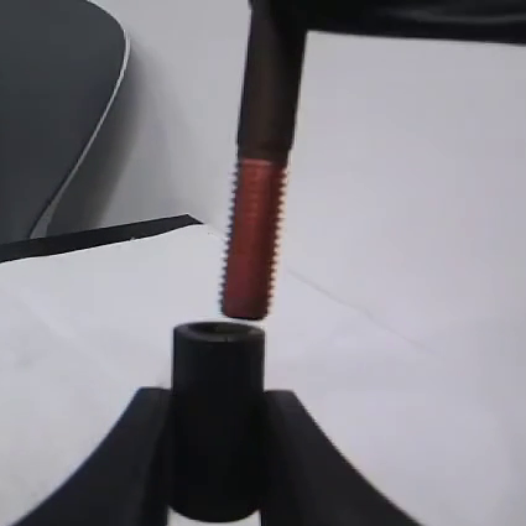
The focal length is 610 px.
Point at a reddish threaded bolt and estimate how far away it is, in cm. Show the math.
Location: (250, 263)
Edges: (244, 319), (262, 160)
Apparent size = √((262 - 244)² + (319 - 160)²) = 160 px
Physical size ≈ 2.6 cm
Depth = focal length × physical size / apparent size = 610 × 2.6 / 160 = 9.9 cm
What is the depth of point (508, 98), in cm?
66.3
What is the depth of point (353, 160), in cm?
78.3
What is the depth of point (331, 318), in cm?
75.9
